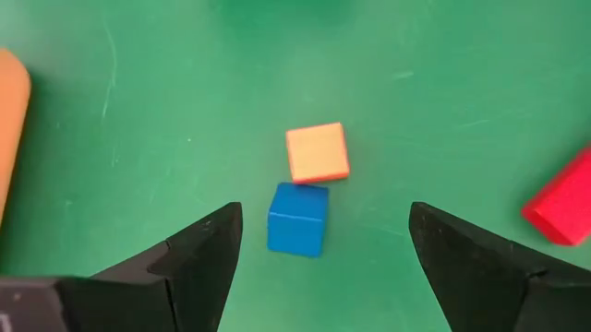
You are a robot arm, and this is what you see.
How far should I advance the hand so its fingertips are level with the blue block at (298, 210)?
Around 4.3 cm forward.
